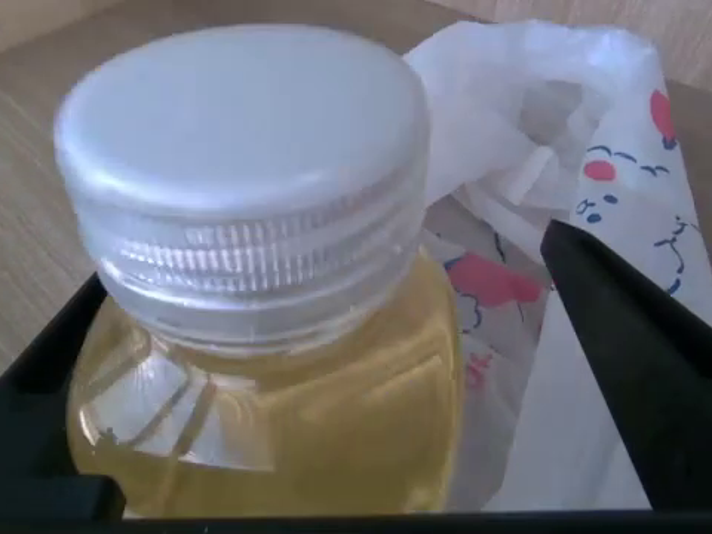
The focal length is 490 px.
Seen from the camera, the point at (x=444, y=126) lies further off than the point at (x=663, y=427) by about 136mm.
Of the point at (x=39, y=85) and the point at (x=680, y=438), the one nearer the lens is the point at (x=680, y=438).
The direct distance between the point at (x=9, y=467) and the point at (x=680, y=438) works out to 98mm.
